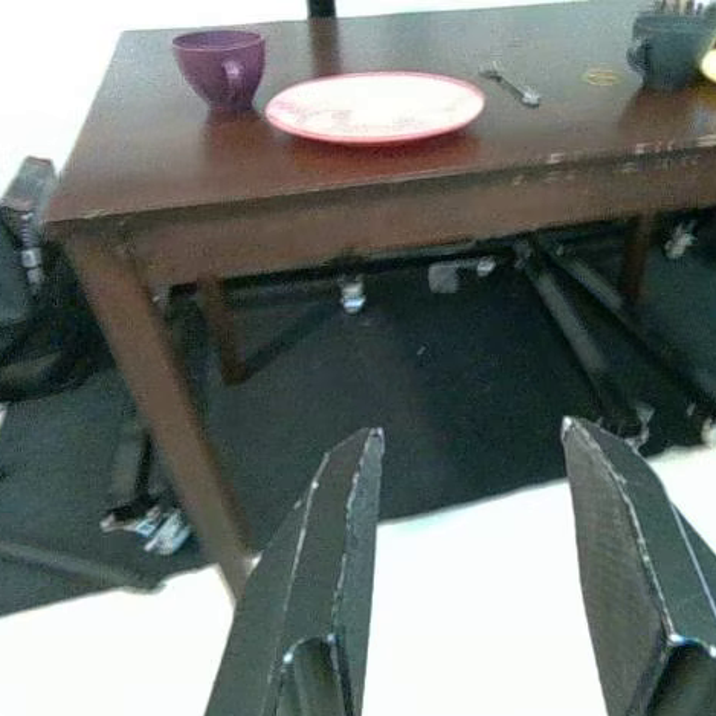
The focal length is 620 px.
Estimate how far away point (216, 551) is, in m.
0.680
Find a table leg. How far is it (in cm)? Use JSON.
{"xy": [133, 327], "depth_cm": 49.6}
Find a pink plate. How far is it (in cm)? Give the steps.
Location: (380, 107)
Opposite edges: (266, 108), (483, 108)
Span in pixels = 483 − 266 = 217 px
Real span ≈ 19.6 cm
Depth = focal length × real span / span in pixels = 620 × 19.6 / 217 = 56.0 cm
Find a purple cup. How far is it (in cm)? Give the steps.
Location: (222, 61)
Opposite edges: (180, 70), (261, 70)
Span in pixels = 261 − 180 = 81 px
Real span ≈ 7.6 cm
Depth = focal length × real span / span in pixels = 620 × 7.6 / 81 = 58.2 cm
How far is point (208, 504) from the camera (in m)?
0.635
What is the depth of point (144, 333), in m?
0.507
